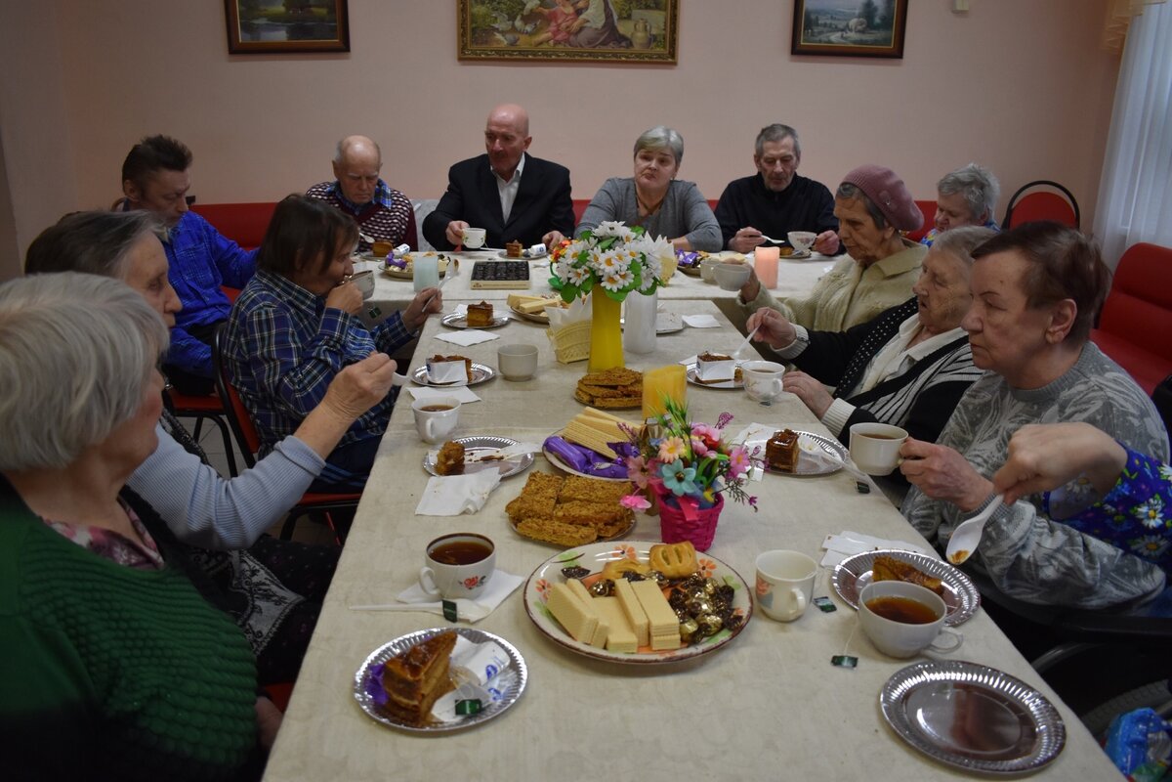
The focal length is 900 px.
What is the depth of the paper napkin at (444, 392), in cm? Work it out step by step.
Endpoints: (410, 395), (477, 395)
Actual size ≈ 16.6 cm
Size in the image = 477 - 410 = 67 px
Depth = focal length * actual size / size in the image = 900 * 16.6 / 67 = 223.0 cm
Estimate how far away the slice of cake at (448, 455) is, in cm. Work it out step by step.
Endpoints: (450, 440), (449, 475)
Actual size ≈ 6.9 cm
Size in the image = sqrt((450 - 449)^2 + (475 - 440)^2) = 35 px
Depth = focal length * actual size / size in the image = 900 * 6.9 / 35 = 177.4 cm
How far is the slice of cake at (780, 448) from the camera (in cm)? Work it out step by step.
Endpoints: (785, 428), (784, 473)
Actual size ≈ 9.0 cm
Size in the image = sqrt((785 - 784)^2 + (473 - 428)^2) = 45 px
Depth = focal length * actual size / size in the image = 900 * 9.0 / 45 = 180.0 cm
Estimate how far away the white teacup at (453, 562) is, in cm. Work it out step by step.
Endpoints: (421, 569), (494, 569)
Actual size ≈ 10.7 cm
Size in the image = 494 - 421 = 73 px
Depth = focal length * actual size / size in the image = 900 * 10.7 / 73 = 131.9 cm
